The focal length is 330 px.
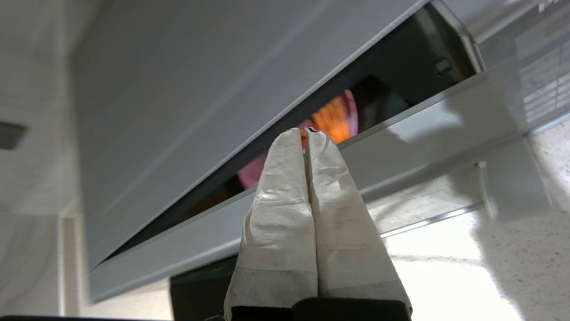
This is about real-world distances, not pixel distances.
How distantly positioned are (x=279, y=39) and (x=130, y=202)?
0.200 m

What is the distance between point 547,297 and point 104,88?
0.511 meters

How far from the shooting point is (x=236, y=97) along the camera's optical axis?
223mm

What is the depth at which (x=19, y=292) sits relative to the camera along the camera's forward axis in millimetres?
868

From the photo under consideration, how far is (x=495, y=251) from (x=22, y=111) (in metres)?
0.801

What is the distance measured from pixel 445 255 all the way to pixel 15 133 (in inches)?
31.95

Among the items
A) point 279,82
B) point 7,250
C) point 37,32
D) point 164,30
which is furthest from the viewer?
point 7,250

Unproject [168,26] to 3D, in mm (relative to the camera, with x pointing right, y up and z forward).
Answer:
(-106, 121, 292)

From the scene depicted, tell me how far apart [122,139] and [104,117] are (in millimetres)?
57

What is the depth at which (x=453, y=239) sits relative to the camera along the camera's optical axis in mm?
387

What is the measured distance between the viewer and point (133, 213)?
0.291 m

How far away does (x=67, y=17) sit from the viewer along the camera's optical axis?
1.565 ft

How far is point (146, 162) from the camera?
285mm

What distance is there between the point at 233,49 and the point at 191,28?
2.49 inches

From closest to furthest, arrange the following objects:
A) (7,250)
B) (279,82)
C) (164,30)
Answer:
(279,82) < (164,30) < (7,250)

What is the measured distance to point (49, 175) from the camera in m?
0.827

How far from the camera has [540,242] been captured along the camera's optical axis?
1.117 ft

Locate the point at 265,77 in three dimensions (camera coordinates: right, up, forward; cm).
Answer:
(-1.2, 5.2, 20.8)

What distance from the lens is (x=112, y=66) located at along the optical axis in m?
0.359

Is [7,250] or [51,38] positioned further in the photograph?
[7,250]

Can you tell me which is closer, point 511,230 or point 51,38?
point 511,230

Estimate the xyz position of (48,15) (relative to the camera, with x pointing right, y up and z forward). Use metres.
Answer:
(-0.351, 0.215, 0.466)

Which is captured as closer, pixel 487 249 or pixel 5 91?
pixel 487 249
